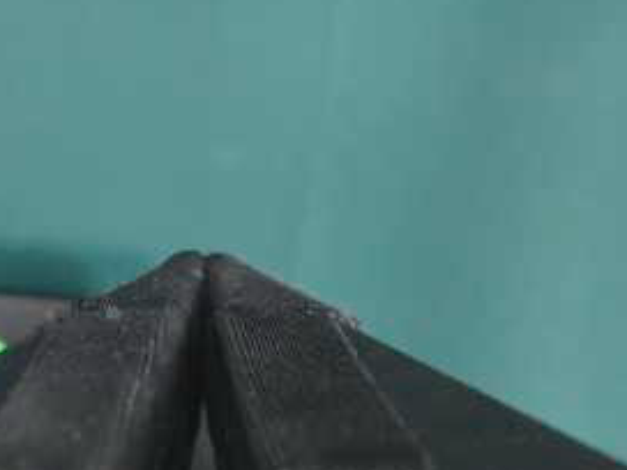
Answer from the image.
(1) distance camera the spot at pixel (x=303, y=150)
Give it in centimeters. Leave out the unit.
Solution: 45.6
(2) Check whether the distance from the camera to the spot at pixel (x=5, y=229) exceeds 21 centimeters. Write 1 for yes and 0 for no.
Solution: 1
(3) Give me the direct distance from the spot at pixel (x=303, y=150) to the spot at pixel (x=512, y=344). Give it in centimeters. Leave out the unit.
Solution: 9.6
(4) The spot at pixel (x=363, y=196) — depth? Give it in centimeters. Leave out the unit.
Solution: 46.3
